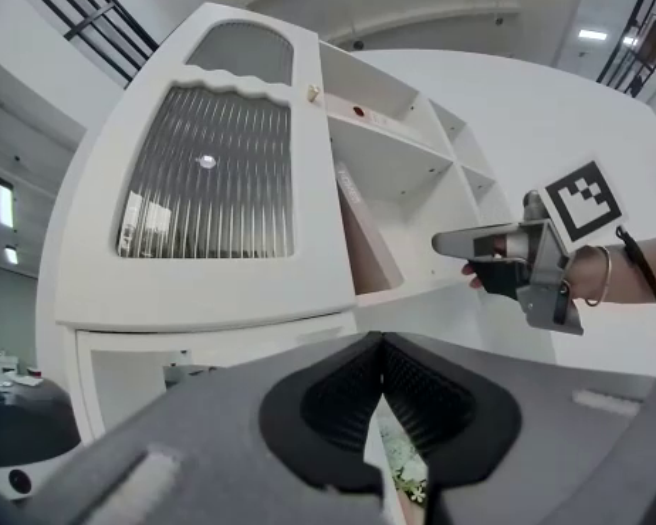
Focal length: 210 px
Seen from the camera, which is farther off, the spot at column 408, row 207 or the spot at column 423, row 342? Tell me briefly. It's the spot at column 408, row 207.
Is the spot at column 375, row 70 further away from the camera than the spot at column 305, row 373? Yes
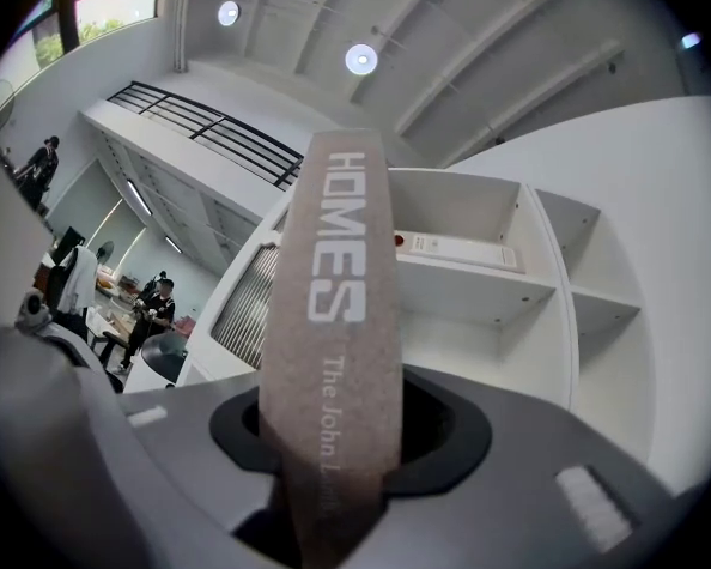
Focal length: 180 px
Seen from the camera, which is farther off, the spot at column 260, row 156 or the spot at column 333, row 292? Tell me briefly. It's the spot at column 260, row 156.
Is the spot at column 504, row 175 further away from the camera than the spot at column 406, row 294? Yes
